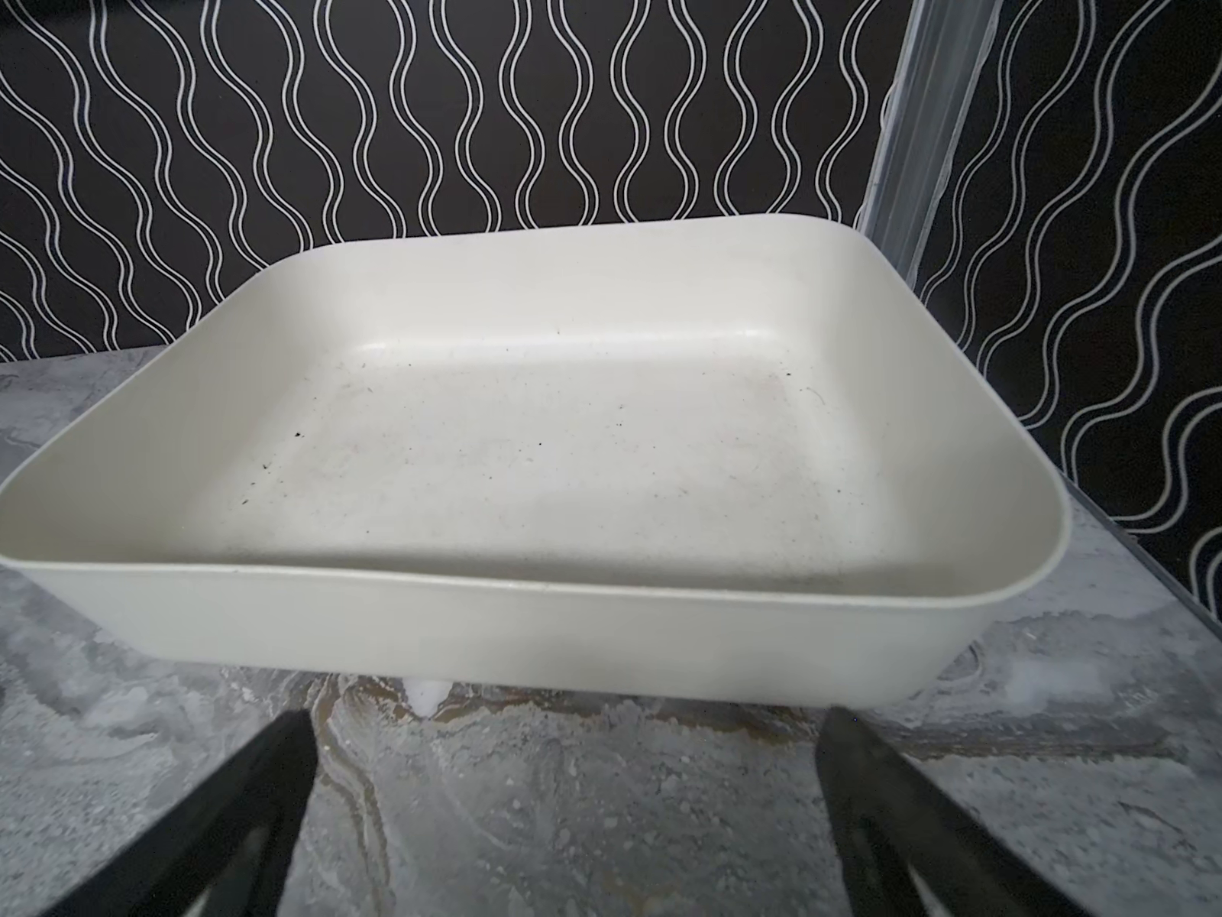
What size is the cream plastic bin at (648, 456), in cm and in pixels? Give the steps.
Real size ≈ 35.9 cm
Opposite edges: (85, 414), (1057, 477)
Size in the image = √((1057 - 85)² + (477 - 414)²) = 974 px
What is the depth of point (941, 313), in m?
0.408
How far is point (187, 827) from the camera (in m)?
0.066
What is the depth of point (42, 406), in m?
0.393
